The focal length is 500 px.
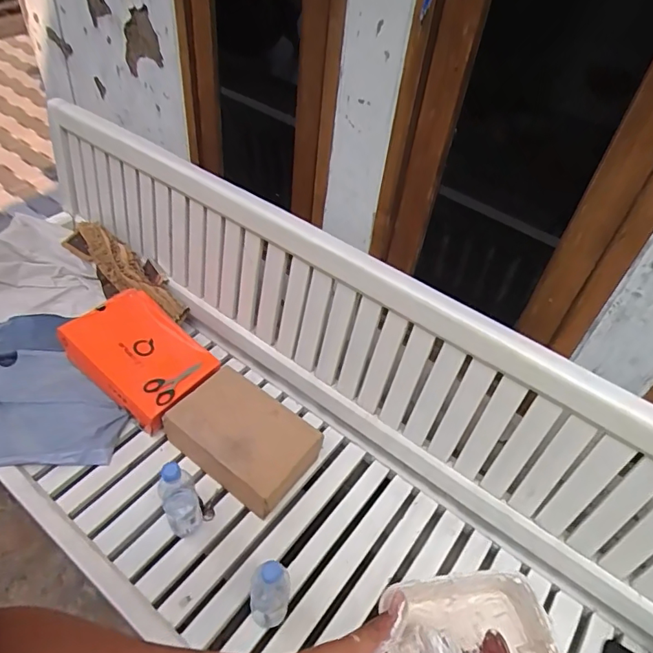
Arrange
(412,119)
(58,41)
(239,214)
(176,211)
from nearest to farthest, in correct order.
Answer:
1. (412,119)
2. (239,214)
3. (176,211)
4. (58,41)

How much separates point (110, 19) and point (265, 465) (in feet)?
4.124

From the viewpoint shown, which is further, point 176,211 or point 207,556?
point 176,211

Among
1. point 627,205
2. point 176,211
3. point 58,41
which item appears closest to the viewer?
point 627,205

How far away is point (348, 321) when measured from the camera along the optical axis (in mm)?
1118

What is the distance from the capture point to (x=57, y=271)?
1.499 meters

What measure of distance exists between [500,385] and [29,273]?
4.459ft

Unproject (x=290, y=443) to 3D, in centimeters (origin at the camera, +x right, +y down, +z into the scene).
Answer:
(-8.1, 26.6, 113.4)

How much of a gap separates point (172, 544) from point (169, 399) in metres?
0.317

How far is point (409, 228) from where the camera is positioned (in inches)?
43.56

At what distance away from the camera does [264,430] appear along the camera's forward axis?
3.817ft

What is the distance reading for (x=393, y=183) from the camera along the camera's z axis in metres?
1.085

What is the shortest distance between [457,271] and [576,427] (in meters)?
0.591

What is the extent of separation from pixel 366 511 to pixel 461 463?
0.825ft

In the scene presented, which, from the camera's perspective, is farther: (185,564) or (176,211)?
(176,211)

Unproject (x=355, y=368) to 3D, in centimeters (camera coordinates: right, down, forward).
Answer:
(6.8, 9.8, 116.3)

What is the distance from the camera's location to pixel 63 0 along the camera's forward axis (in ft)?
4.742

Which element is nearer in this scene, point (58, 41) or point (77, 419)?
point (77, 419)

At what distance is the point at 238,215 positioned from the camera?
45.74 inches

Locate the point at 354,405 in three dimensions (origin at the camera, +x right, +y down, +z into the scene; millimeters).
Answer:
(67, 187, 1191)

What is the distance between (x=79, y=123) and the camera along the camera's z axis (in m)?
1.363

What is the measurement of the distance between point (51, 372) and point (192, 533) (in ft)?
1.827

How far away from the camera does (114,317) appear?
4.237ft
